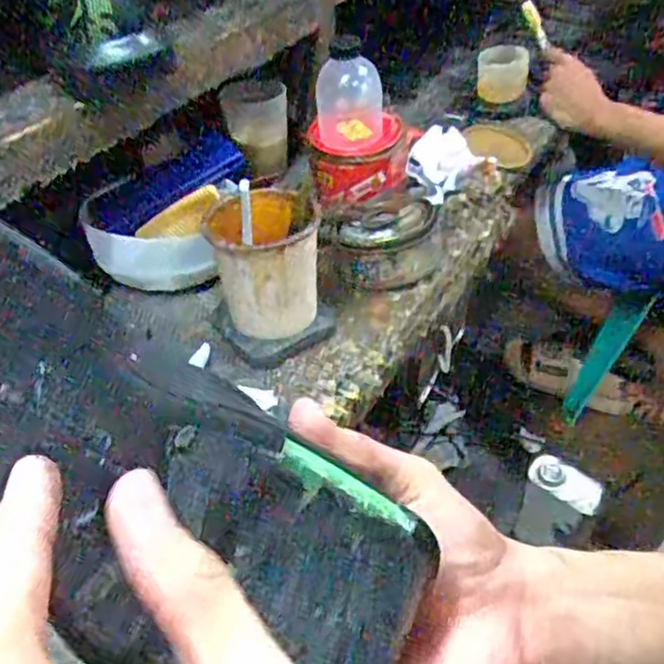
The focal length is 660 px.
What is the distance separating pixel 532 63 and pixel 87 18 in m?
0.659

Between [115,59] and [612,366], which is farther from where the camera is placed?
[612,366]

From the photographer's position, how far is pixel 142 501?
16.5 centimetres

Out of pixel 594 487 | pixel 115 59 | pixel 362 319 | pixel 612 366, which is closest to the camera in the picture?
pixel 115 59

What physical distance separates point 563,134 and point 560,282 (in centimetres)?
25.8

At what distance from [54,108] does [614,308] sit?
95.1 cm

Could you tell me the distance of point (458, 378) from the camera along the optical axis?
128.0 centimetres

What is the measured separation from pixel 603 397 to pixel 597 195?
0.449 metres

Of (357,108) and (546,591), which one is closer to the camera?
(546,591)

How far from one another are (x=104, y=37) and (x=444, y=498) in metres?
0.400

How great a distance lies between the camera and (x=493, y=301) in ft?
3.918

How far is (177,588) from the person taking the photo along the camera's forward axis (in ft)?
0.498

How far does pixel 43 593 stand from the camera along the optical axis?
13.4cm

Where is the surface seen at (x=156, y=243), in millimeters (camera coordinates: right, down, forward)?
(-160, -81, 606)

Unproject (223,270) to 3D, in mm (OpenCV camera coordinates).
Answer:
(-87, -49, 532)

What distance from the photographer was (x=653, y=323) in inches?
44.85

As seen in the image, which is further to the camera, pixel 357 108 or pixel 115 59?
pixel 357 108

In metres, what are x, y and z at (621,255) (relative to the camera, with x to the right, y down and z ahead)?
(0.442, -0.117, 1.012)

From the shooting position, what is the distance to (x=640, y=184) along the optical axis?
977 mm

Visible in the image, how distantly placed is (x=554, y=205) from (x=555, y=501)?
448 mm

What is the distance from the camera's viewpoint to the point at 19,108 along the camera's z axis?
0.476 meters

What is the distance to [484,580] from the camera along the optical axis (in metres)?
0.262

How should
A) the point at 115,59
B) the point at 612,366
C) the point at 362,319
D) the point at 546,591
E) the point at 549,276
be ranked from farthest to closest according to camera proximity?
1. the point at 612,366
2. the point at 549,276
3. the point at 362,319
4. the point at 115,59
5. the point at 546,591
